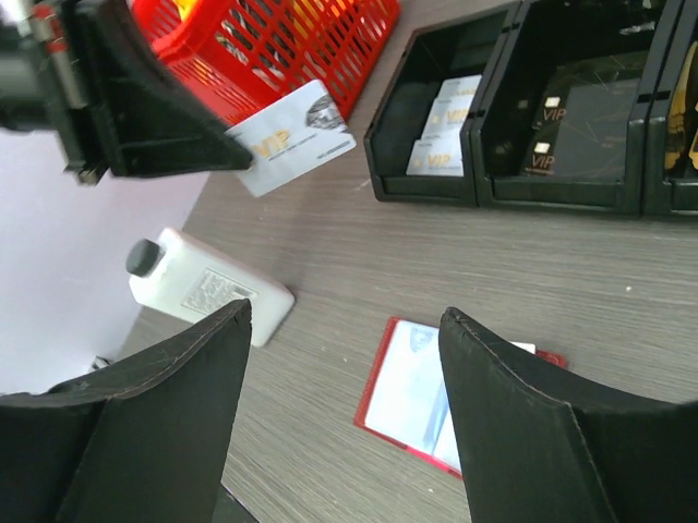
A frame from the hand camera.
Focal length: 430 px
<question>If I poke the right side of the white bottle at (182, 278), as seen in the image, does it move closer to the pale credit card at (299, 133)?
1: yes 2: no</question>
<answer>2</answer>
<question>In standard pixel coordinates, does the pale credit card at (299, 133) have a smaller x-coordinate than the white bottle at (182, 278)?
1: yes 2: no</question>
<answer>2</answer>
